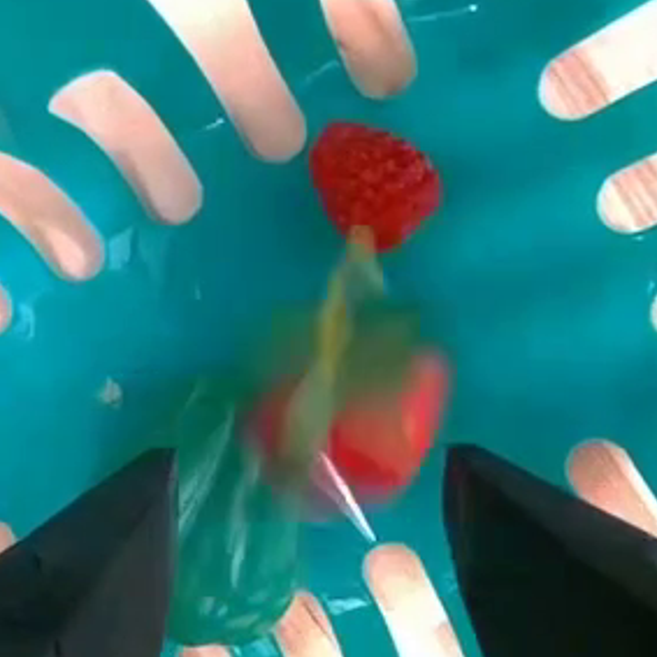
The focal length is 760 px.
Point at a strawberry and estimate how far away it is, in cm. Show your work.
Location: (374, 179)
Edges: (309, 151), (428, 215)
Size in the image = sqrt((428 - 309)**2 + (215 - 151)**2) = 135 px
Real size ~ 2.8 cm
Distance = focal length * real size / size in the image = 760 * 2.8 / 135 = 15.8 cm
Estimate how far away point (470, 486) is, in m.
0.093
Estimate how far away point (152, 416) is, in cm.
17.8
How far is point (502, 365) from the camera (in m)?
0.168
